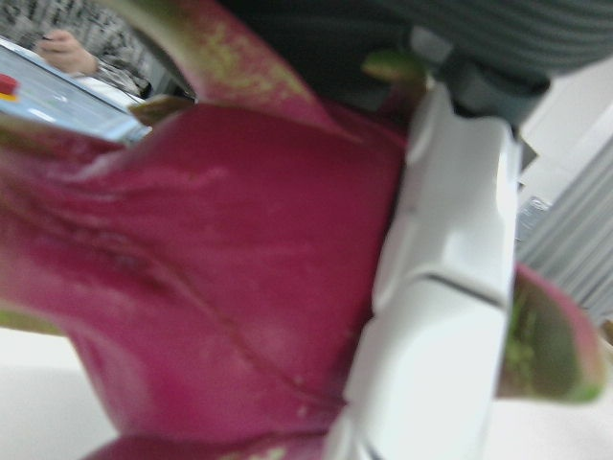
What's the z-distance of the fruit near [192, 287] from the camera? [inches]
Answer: around 3.3 inches
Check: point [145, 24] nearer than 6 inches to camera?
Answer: yep
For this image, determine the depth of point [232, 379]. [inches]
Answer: around 3.3 inches
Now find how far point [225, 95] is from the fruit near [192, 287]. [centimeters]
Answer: around 3.7 centimeters
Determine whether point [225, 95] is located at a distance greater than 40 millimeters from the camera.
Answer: yep
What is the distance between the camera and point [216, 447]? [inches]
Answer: around 3.6 inches
